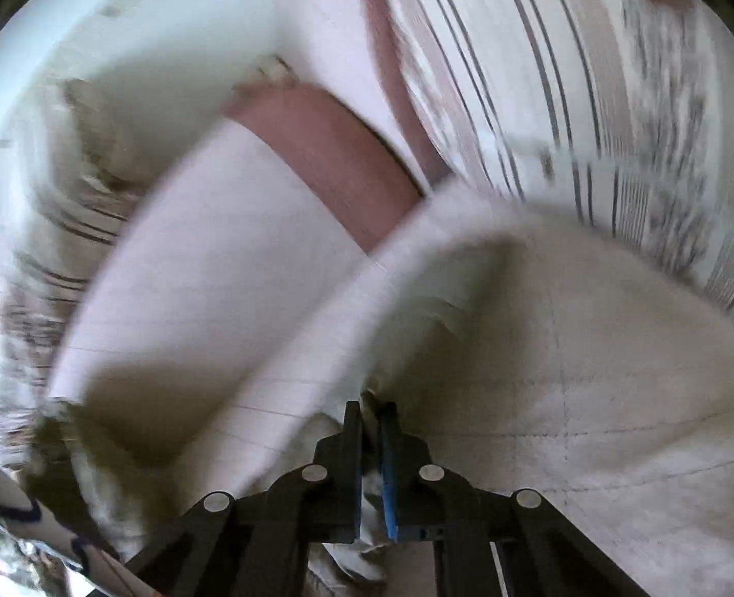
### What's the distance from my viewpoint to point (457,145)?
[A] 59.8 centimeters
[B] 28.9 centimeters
[B] 28.9 centimeters

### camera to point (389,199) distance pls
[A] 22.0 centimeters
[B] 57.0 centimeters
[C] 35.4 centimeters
[C] 35.4 centimeters

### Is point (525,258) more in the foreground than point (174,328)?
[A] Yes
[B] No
[A] Yes

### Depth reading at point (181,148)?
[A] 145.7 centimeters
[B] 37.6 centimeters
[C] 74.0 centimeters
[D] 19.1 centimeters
[B] 37.6 centimeters

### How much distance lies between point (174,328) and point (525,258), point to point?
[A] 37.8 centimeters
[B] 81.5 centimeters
[A] 37.8 centimeters

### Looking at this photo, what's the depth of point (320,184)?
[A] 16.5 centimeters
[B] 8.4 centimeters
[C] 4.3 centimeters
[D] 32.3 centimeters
[D] 32.3 centimeters

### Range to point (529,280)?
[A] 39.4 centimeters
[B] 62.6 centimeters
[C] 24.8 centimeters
[C] 24.8 centimeters

